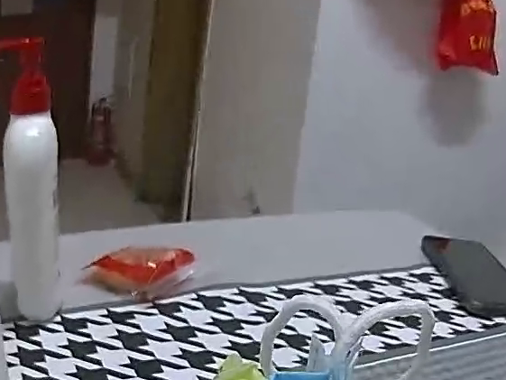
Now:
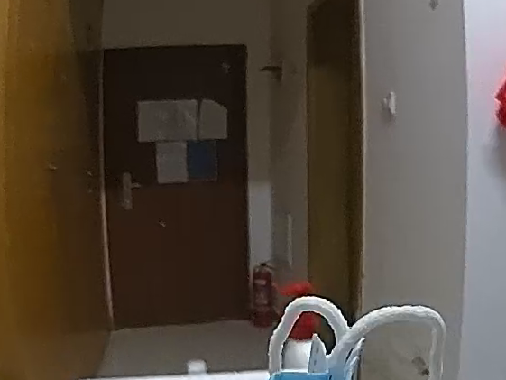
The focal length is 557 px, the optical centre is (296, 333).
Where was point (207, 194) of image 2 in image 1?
[50, 26]
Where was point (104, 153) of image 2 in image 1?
out of view
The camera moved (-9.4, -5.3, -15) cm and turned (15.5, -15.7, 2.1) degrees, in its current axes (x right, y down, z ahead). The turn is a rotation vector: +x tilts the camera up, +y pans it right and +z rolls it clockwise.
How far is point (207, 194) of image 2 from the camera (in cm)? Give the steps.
Match in image 1: (50, 26)
Lens distortion: too large to triangulate
Depth by eye ≈ 389.8 cm
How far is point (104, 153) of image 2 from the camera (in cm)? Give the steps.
Match in image 1: out of view, so can't triangulate
Depth by eye ≈ 363.7 cm
